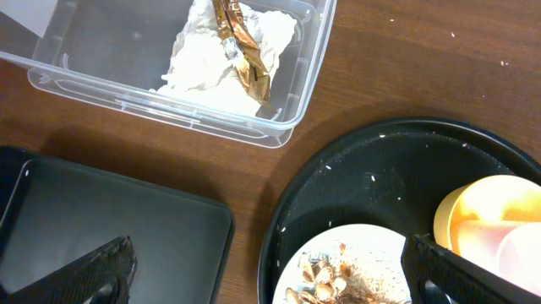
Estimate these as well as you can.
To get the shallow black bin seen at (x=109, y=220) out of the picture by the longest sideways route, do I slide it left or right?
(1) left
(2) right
(2) right
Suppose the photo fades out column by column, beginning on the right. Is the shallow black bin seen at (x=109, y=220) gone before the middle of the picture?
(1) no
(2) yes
(1) no
